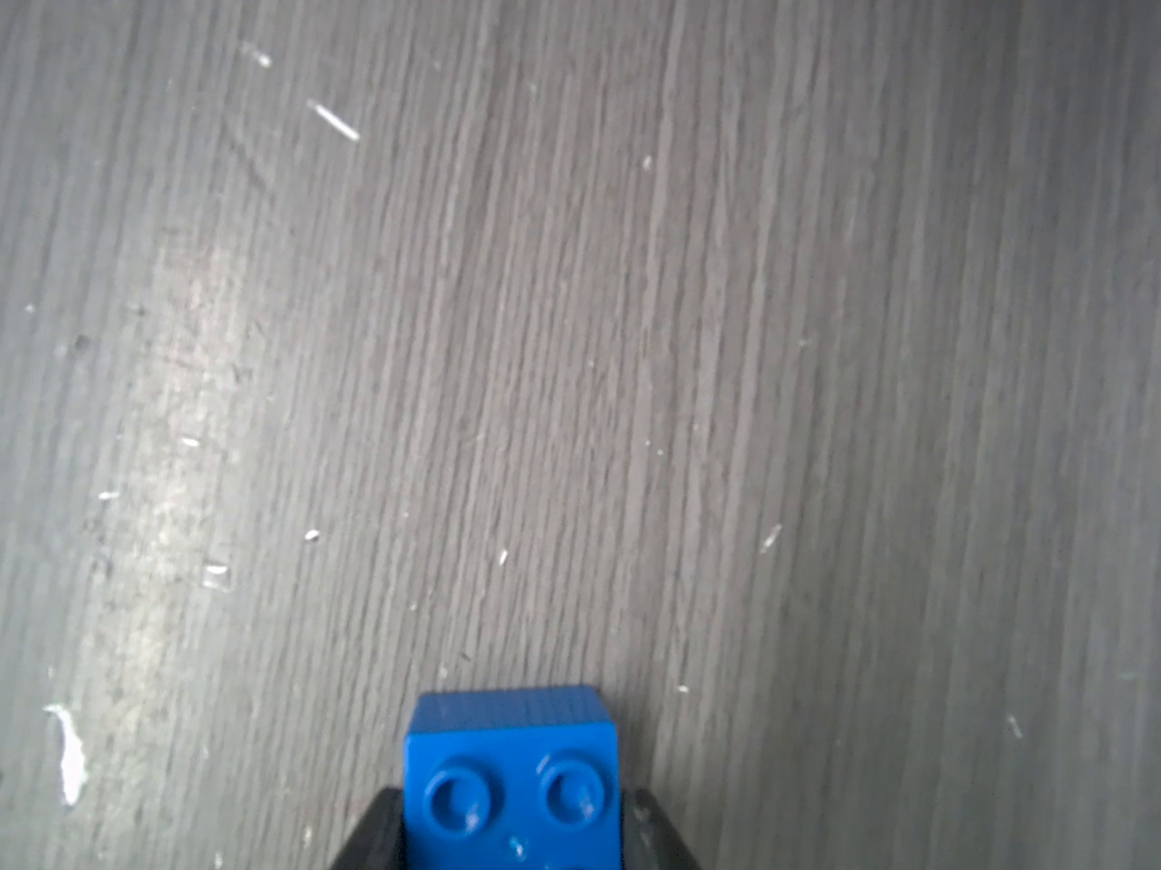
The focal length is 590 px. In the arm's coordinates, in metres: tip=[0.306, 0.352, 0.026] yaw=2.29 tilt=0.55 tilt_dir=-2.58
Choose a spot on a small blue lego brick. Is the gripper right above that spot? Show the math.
Small blue lego brick: at (514, 846)
Spot straight below the gripper: (536, 817)
Gap right in the image ≈ -0.004 m
Gap up in the image ≈ 0.001 m
Image right, in the arm's axes = (cos(yaw), sin(yaw)) = (cos(2.29), sin(2.29)) = (-0.659, 0.752)
Image up, in the arm's axes = (-sin(yaw), cos(yaw)) = (-0.752, -0.659)
Move = gap right · image right + gap up · image up = -0.004 · (-0.659, 0.752) + 0.001 · (-0.752, -0.659) = (0.002, -0.004) m
Target = tip + move = (0.306, 0.352) + (0.002, -0.004) = (0.308, 0.348) m
Distance to move = √(0.002² + (-0.004)²) = 0.004 m
Lined up (within 0.02 m)? 0.004 < 0.02, so yes
